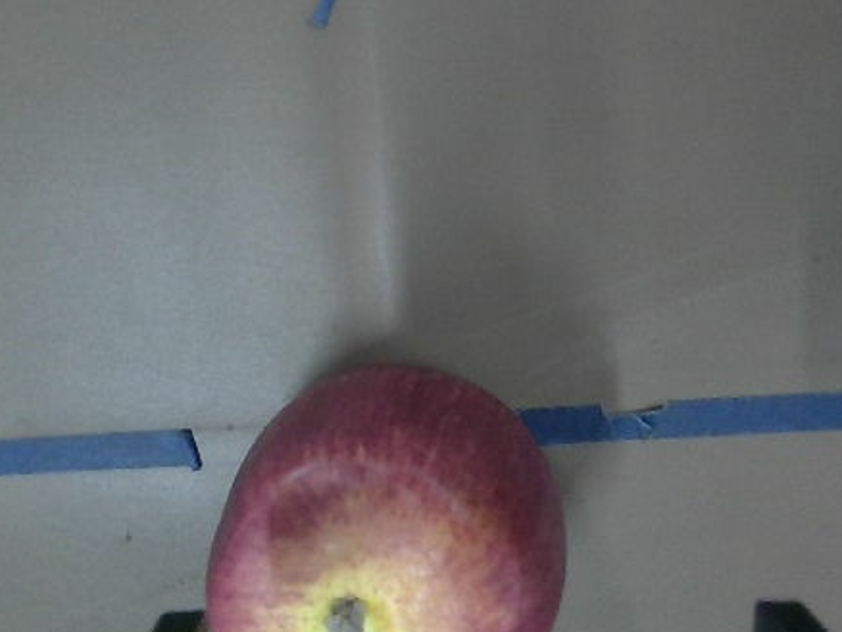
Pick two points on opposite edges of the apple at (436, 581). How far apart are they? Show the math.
Actual span ≈ 6.7 cm
Edges: (223, 510), (553, 620)
Span in pixels = √((553 − 223)² + (620 − 510)²) = 348 px
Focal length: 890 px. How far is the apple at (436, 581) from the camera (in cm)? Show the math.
Distance = focal length × actual span ÷ span in pixels = 890 × 6.7 ÷ 348 = 17.1 cm
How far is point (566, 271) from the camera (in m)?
0.211
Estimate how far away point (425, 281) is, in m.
0.213
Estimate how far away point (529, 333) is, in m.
0.215
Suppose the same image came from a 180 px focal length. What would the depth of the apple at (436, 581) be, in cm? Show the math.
Distance = focal length × actual span ÷ span in pixels = 180 × 6.7 ÷ 348 = 3.5 cm
